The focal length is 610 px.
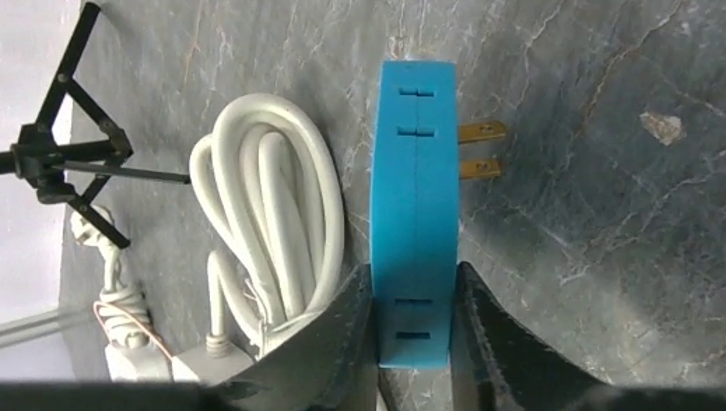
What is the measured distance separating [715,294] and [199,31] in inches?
10.78

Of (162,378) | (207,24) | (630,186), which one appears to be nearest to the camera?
(630,186)

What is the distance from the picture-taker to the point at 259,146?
22.7 centimetres

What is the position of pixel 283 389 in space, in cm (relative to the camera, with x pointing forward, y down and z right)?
(7.6, 2.3, -1.0)

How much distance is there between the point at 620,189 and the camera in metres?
0.137

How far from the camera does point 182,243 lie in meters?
0.405

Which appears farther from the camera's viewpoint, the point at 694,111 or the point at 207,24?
the point at 207,24

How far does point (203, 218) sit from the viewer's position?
0.364 metres

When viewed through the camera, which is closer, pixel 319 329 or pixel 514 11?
pixel 319 329

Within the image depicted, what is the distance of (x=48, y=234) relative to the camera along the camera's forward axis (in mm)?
806

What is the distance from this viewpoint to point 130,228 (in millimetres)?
501

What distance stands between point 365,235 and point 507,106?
0.280ft

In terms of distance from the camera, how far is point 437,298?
4.84 inches

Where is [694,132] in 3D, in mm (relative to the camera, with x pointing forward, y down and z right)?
(120, -15, 69)

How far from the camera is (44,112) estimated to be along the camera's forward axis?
16.41 inches

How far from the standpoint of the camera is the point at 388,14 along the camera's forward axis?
0.634 feet

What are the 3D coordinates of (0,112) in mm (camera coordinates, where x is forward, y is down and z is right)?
(588, -86, -331)

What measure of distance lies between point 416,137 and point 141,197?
1.239ft

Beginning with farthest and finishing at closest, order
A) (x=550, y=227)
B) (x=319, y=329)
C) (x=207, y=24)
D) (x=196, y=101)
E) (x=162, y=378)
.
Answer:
(x=162, y=378), (x=196, y=101), (x=207, y=24), (x=550, y=227), (x=319, y=329)

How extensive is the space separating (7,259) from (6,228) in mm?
82

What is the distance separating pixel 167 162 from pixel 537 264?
295mm

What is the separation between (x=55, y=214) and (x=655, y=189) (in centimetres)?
77.5
